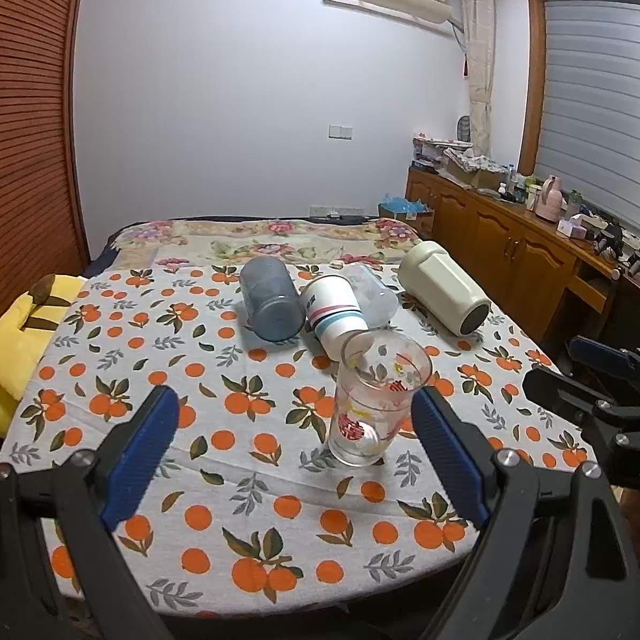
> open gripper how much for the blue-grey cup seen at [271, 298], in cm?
I'd put it at 6.3 centimetres.
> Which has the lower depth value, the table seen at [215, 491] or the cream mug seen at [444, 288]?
The table, by the look of it.
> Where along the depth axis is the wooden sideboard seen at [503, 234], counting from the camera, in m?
The depth is 1.474 metres.
